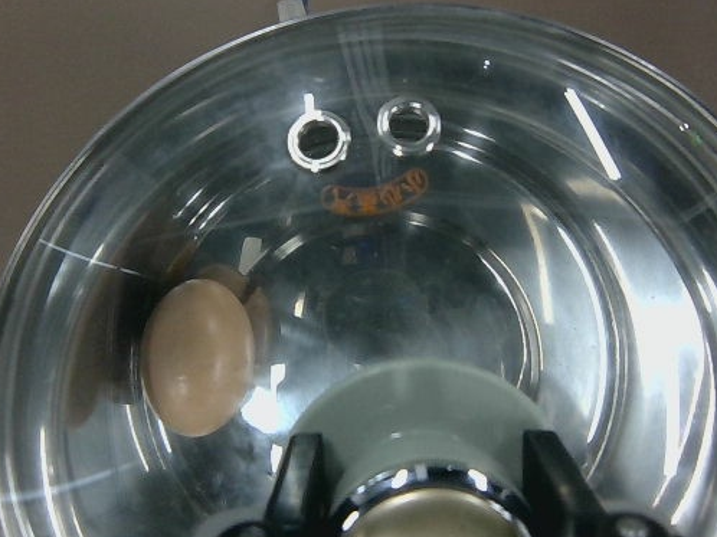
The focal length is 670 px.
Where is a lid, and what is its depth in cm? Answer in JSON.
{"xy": [436, 120], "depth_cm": 21.9}
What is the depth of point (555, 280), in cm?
26.2
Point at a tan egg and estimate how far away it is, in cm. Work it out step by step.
Position in the image: (197, 346)
Endpoints: (197, 280), (197, 435)
Size in pixels = 435 - 280 = 155 px
Actual size: about 5.7 cm
Depth = focal length * actual size / size in pixels = 670 * 5.7 / 155 = 24.6 cm
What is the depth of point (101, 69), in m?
0.308
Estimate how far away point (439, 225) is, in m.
0.265
